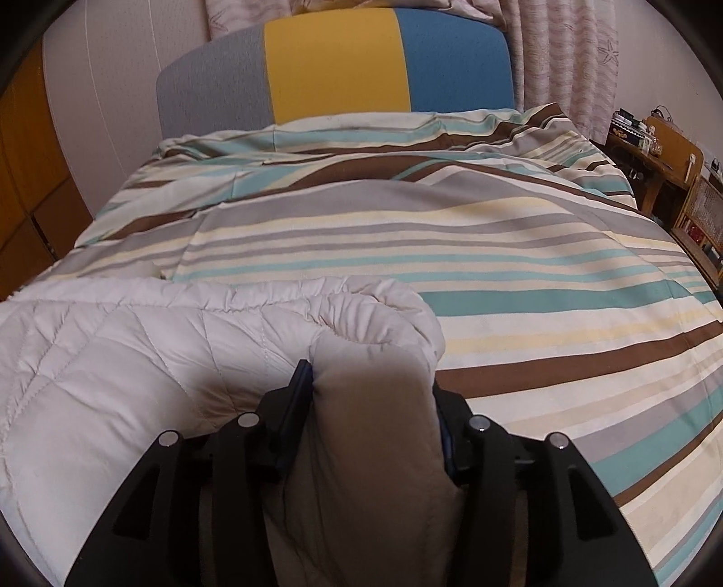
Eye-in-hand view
Distance from camera to the spot at <494, 373>: does it exceed 20 centimeters? no
What is the true 3D distance from the spot at <255, 256> to the spot at <310, 439>? 15.4 centimeters
Given the spot at <289, 529> and the spot at <589, 300>, return the one closer to the camera. the spot at <289, 529>
Estimate the true distance between the spot at <289, 529> and the spot at <589, 300>. 21.9 centimeters
